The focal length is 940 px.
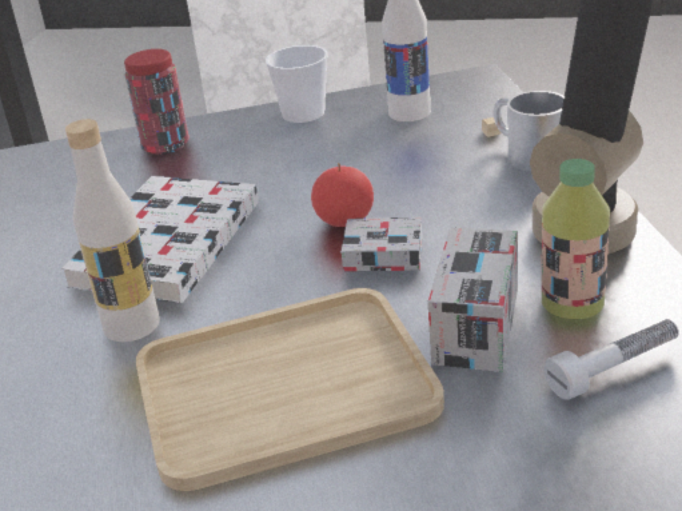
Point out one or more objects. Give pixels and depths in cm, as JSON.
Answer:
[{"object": "mug", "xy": [526, 124], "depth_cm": 114.2}, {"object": "bottle", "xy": [405, 44], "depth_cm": 126.3}, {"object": "box", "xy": [474, 299], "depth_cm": 84.2}, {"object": "tray", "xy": [282, 387], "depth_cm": 87.2}]

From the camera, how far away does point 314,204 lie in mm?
1084

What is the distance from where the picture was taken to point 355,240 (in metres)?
1.03

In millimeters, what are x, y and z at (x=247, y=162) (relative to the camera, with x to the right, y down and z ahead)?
(-127, -127, 1269)

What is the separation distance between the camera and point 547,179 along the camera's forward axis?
98.9 centimetres

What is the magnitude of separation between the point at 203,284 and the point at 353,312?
180 mm

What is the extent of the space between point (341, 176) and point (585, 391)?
1.249ft

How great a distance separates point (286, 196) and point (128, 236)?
0.31 m

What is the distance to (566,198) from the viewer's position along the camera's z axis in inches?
34.23

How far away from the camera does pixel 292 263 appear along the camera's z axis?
3.442 ft

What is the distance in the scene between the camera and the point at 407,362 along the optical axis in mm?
887

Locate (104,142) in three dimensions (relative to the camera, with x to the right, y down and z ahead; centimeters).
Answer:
(-35.0, -16.8, 136.9)

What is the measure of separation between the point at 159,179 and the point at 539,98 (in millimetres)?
493

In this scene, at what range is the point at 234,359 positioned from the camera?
91.2 cm

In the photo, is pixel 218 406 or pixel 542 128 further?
pixel 542 128

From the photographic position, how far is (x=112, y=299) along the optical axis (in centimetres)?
92.6

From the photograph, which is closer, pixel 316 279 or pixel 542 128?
pixel 316 279
